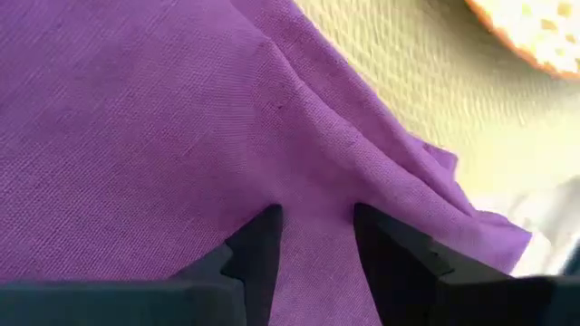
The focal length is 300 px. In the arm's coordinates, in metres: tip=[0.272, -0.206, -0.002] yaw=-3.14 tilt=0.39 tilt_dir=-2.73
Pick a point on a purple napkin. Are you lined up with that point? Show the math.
Purple napkin: pixel (313, 195)
Where the gripper would land: (313, 212)
Gap right in the image ≈ 0.000 m
Gap up in the image ≈ 0.007 m
Image right, in the arm's axes = (cos(yaw), sin(yaw)) = (cos(-3.14), sin(-3.14)) = (-1.000, -0.002)
Image up, in the arm's axes = (-sin(yaw), cos(yaw)) = (0.002, -1.000)
Move = gap right · image right + gap up · image up = 0.000 · (-1.000, -0.002) + 0.007 · (0.002, -1.000) = (0.000, -0.007) m
Target = tip + move = (0.272, -0.206) + (0.000, -0.007) = (0.272, -0.213) m
Distance to move = √(0.000² + (-0.007)²) = 0.007 m
Lined up (within 0.02 m)? 0.007 < 0.02, so yes
